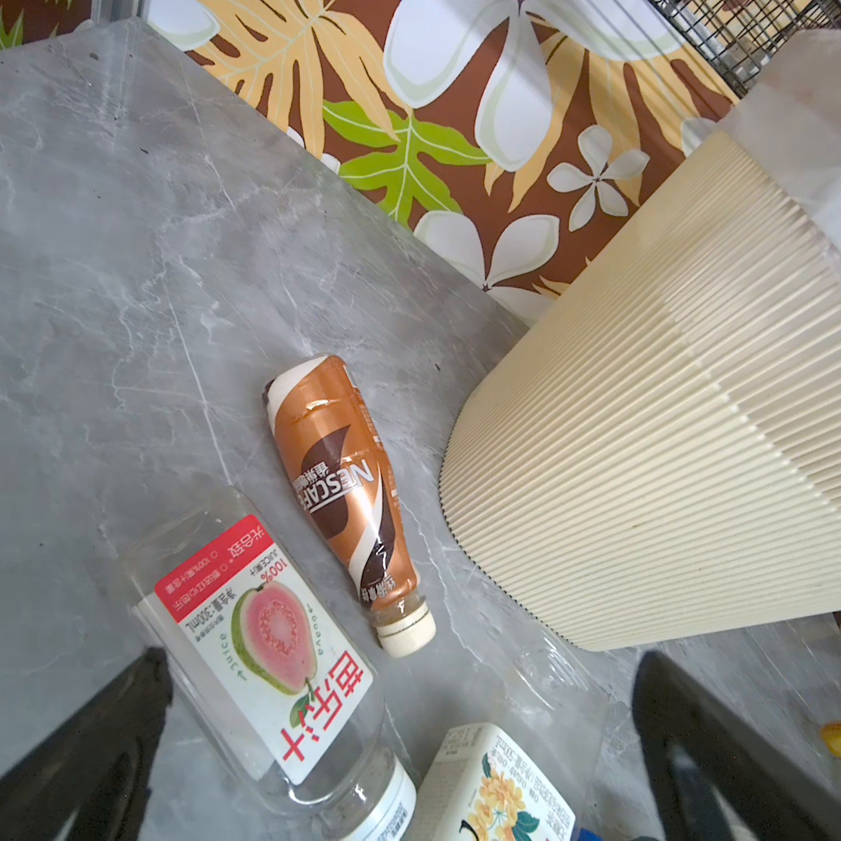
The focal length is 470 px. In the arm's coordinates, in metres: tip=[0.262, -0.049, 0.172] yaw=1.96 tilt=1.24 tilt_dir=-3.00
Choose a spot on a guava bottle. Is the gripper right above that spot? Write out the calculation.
Guava bottle: at (277, 681)
Where the gripper would land: (182, 761)
Offset right in the image ~ 0.019 m
Offset up in the image ~ 0.022 m
Image right, in the arm's axes = (cos(yaw), sin(yaw)) = (cos(1.96), sin(1.96)) = (-0.379, 0.925)
Image up, in the arm's axes = (-sin(yaw), cos(yaw)) = (-0.925, -0.379)
Move = offset right * image right + offset up * image up = 0.019 * (-0.379, 0.925) + 0.022 * (-0.925, -0.379) = (-0.028, 0.009) m
Goal = tip + move = (0.262, -0.049) + (-0.028, 0.009) = (0.234, -0.040) m
Length of the move = sqrt((-0.028)**2 + 0.009**2) = 0.029 m
Lined up (within 0.02 m)? 0.029 >= 0.02, so no
